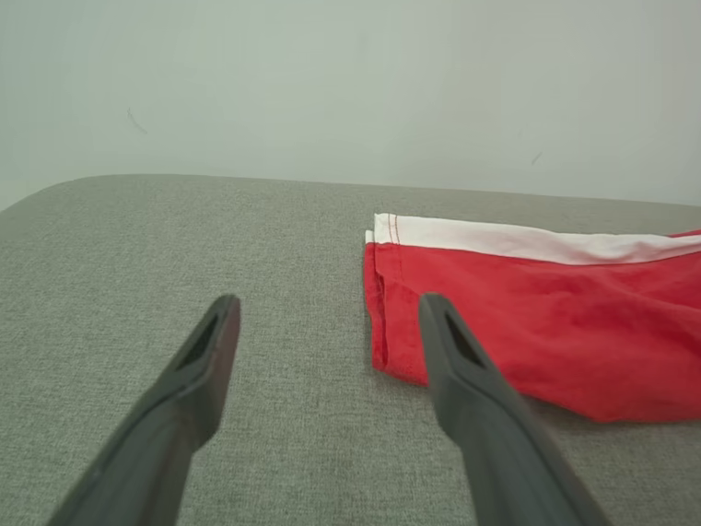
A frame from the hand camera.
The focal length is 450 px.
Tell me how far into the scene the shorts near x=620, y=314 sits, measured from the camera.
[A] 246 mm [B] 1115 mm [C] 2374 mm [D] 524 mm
A
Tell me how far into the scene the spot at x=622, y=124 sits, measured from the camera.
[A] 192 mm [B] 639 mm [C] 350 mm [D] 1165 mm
B
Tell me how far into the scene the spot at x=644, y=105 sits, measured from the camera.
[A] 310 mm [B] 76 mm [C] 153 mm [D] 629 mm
D
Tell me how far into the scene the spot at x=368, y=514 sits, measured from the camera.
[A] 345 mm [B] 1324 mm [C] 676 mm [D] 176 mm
D
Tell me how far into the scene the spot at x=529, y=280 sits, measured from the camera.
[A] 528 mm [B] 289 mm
B
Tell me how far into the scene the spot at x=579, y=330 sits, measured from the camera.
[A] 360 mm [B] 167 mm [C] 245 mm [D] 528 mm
C
